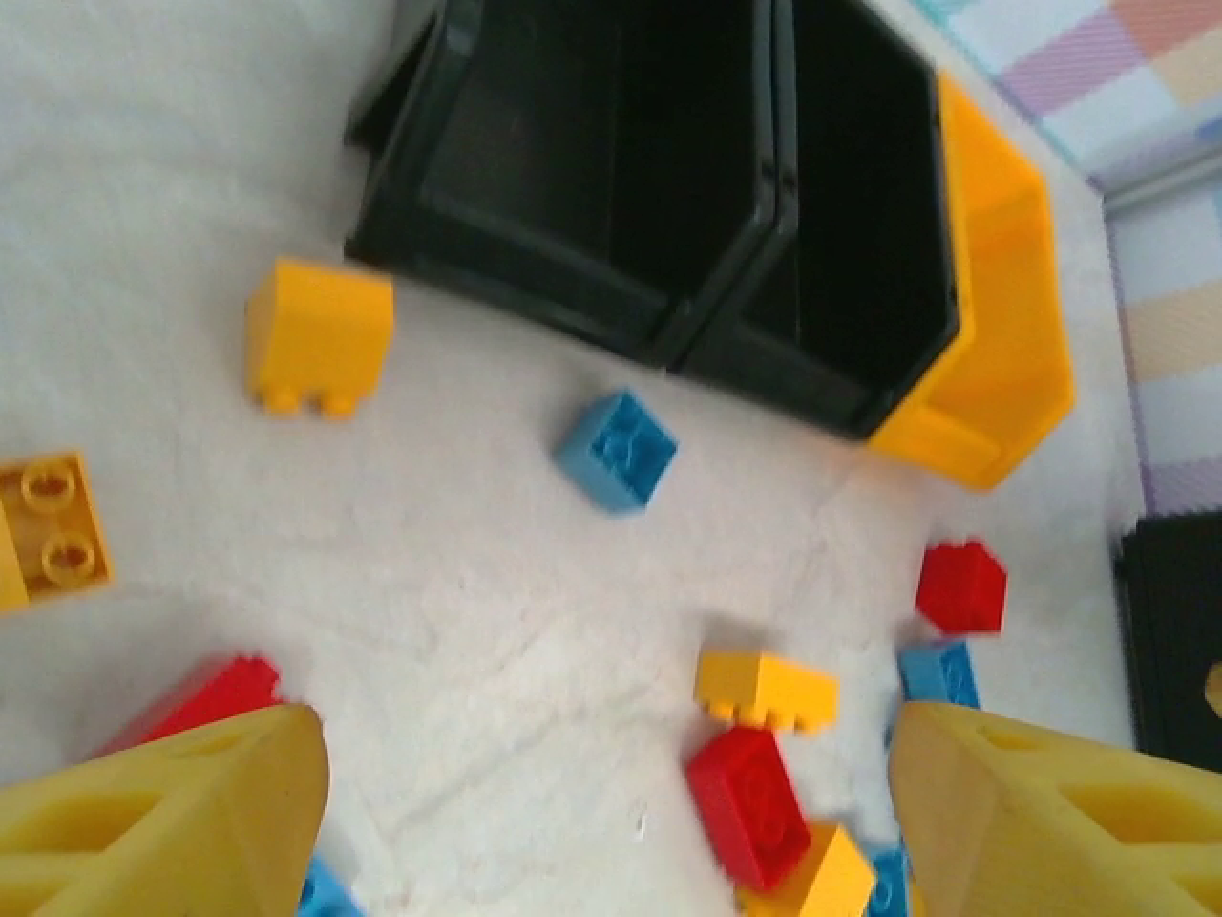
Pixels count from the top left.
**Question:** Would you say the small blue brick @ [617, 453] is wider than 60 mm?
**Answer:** No.

